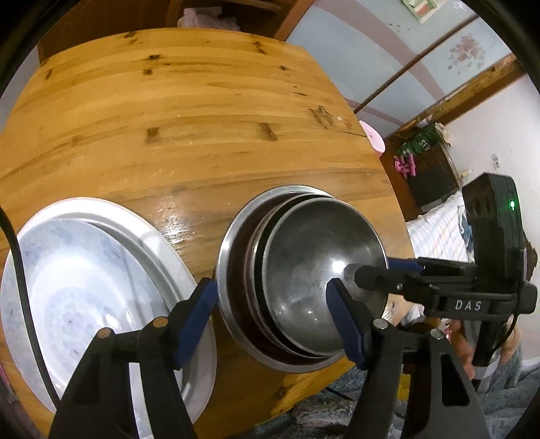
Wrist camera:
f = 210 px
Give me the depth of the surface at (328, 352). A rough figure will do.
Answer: 12 centimeters
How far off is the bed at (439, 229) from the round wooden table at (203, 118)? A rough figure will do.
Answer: 121 centimeters
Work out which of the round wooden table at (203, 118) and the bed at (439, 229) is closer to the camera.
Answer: The round wooden table
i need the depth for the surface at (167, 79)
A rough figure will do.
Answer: 20 centimeters
